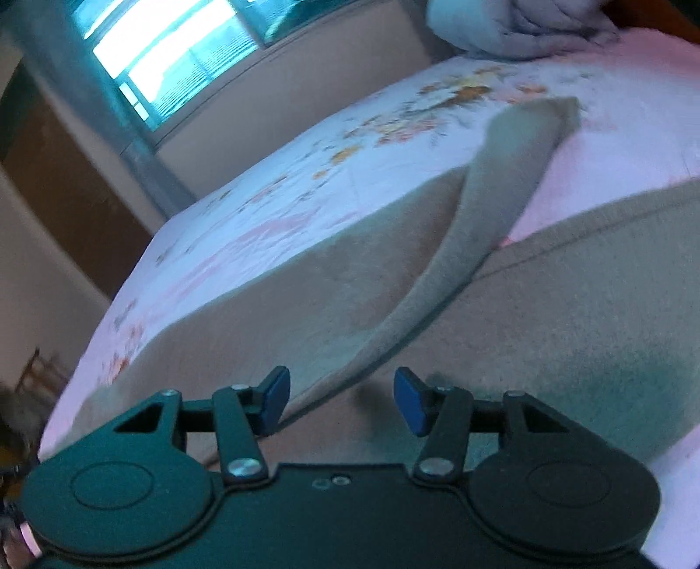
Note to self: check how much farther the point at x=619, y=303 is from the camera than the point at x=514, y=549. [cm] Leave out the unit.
9.9
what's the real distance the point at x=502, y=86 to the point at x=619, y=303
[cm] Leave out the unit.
54.7
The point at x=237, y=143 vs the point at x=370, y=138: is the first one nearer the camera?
no
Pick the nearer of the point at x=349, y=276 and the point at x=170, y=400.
point at x=170, y=400
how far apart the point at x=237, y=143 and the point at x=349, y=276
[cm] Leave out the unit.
157.5
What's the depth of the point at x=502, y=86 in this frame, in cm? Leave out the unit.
46.9
